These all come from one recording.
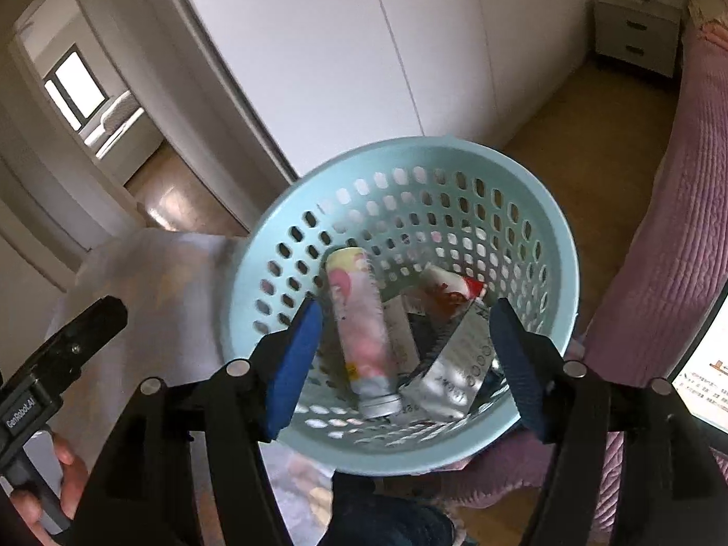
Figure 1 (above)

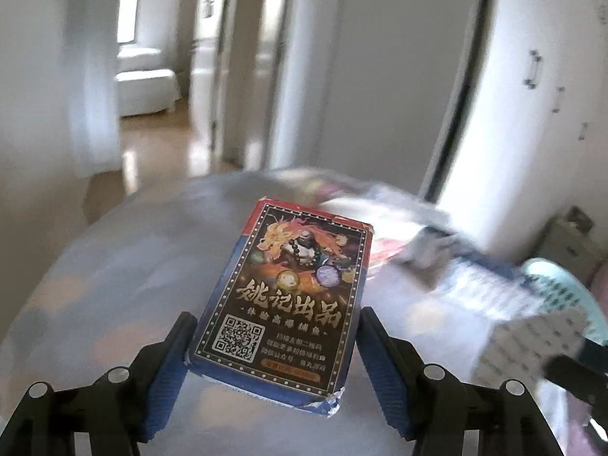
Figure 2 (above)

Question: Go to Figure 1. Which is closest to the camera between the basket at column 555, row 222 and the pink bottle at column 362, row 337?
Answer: the basket

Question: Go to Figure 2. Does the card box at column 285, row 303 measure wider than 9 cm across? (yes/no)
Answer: no

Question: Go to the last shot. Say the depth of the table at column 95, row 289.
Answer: ~23.3 cm

